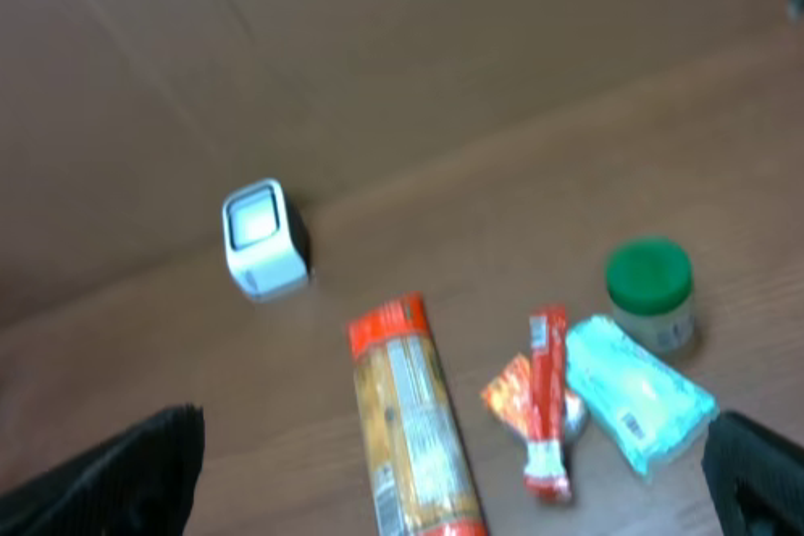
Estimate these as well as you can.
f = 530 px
1. Is the green-lidded jar still farther away than 40 centimeters along the line the tool tip is pointing? Yes or no?
No.
2. What forward advance puts the fingertips level with the packet @ x=653, y=409? I need it in centimetres. Round it. Digits only.
24
3. What move in the plane at right angles to the fingers makes the tool tip face the red stick pack head-on? I need it in centimetres. Round it.
right: 6, down: 24
4. With respect to the gripper, is the packet @ x=653, y=409 located on the left or on the right?
right
5. How much approach distance remains between the fingertips and the red stick pack? I need it in centimetres. Round it. Digits only.
20
